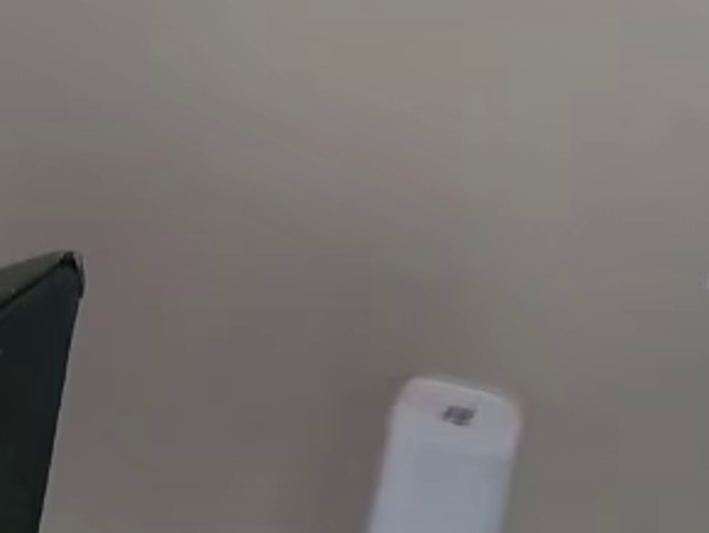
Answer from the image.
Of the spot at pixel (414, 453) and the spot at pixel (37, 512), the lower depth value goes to the spot at pixel (37, 512).
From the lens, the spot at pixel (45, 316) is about 9 cm away.
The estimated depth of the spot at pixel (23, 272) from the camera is 9 cm.
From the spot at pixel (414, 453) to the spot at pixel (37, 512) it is 8 cm.
